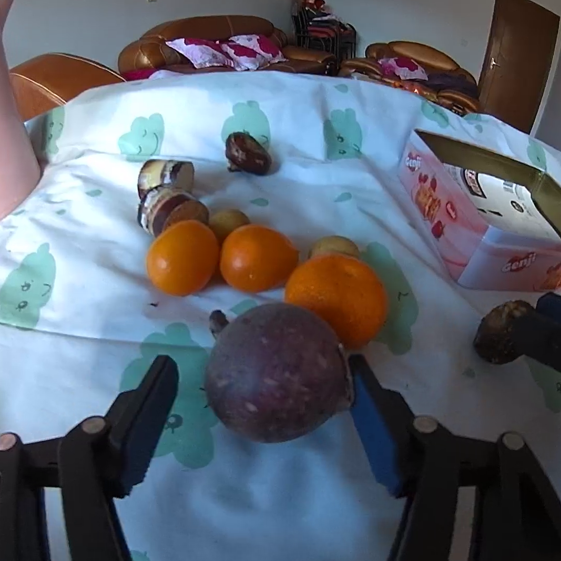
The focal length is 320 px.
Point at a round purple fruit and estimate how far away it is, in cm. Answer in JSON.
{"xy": [278, 373], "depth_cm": 8.9}
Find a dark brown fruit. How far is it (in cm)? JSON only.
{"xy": [248, 154], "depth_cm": 23.7}
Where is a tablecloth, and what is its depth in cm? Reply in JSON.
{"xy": [4, 340], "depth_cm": 13.4}
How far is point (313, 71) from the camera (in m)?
2.61
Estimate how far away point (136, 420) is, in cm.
7.4
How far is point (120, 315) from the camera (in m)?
0.15
